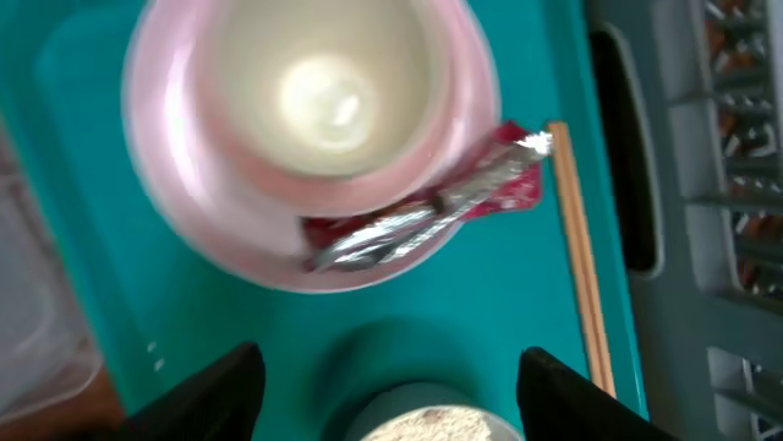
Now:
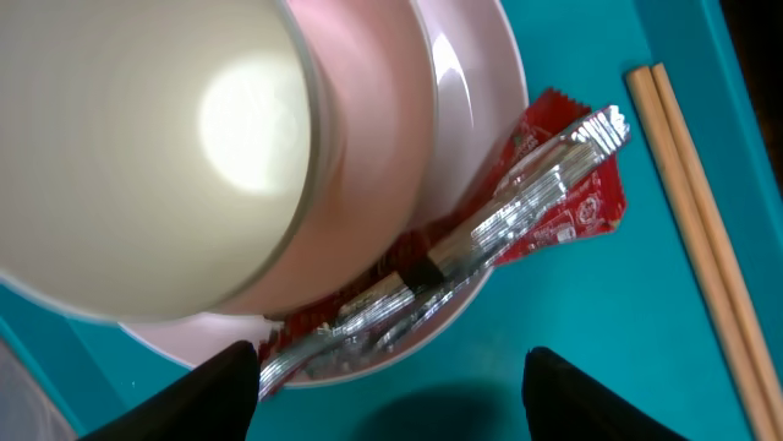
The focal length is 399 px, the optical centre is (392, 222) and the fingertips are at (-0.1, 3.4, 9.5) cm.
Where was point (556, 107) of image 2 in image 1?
[511, 129]
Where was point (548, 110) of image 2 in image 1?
[507, 131]
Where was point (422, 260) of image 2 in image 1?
[434, 195]
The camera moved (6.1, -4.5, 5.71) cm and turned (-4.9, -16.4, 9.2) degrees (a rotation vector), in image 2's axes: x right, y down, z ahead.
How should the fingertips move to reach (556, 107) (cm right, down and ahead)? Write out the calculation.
Match in image 1: (511, 129)
Lens distortion: small
Without the rotation = (511, 129) rotated by (4.9, 16.4, -9.2) degrees = (633, 45)
Shift in x = 633 − 556 = 77 px
Pixels from centre = 633 − 392 = 241 px
Depth = (focal length × move right − pixels from centre × move ahead) / shift = (399 × 6.1 − 241 × 5.71) / 77 = (2433.9 − 1376.11) / 77 = 1057.79 / 77 = 13.7 cm
Right of the camera = (x − centre x) × depth / focal length = (556 − 392) × 13.7 / 399 = 5.6 cm
Down from the camera = (y − centre y) × depth / focal length = (107 − 222) × 13.7 / 399 = -3.9 cm
Offset = (right, down, depth) − fingertips = (5.6, -3.9, 13.7) − (-0.1, 3.4, 9.5) = (5.7, -7.3, 4.2) cm
Would closing now pinch that exact spot? no
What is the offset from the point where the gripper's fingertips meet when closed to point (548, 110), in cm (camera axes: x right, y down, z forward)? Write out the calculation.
Match in image 1: (507, 131)
Lens distortion: small
Without the rotation = (507, 131) rotated by (4.9, 16.4, -9.2) degrees = (628, 49)
Shift in x = 628 − 548 = 80 px
Pixels from centre = 628 − 392 = 236 px
Depth = (focal length × move right − pixels from centre × move ahead) / shift = (399 × 6.1 − 236 × 5.71) / 80 = (2433.9 − 1347.56) / 80 = 1086.34 / 80 = 13.6 cm
Right of the camera = (x − centre x) × depth / focal length = (548 − 392) × 13.6 / 399 = 5.3 cm
Down from the camera = (y − centre y) × depth / focal length = (110 − 222) × 13.6 / 399 = -3.8 cm
Offset = (right, down, depth) − fingertips = (5.3, -3.8, 13.6) − (-0.1, 3.4, 9.5) = (5.4, -7.2, 4.1) cm
Would closing now pinch that exact spot? no
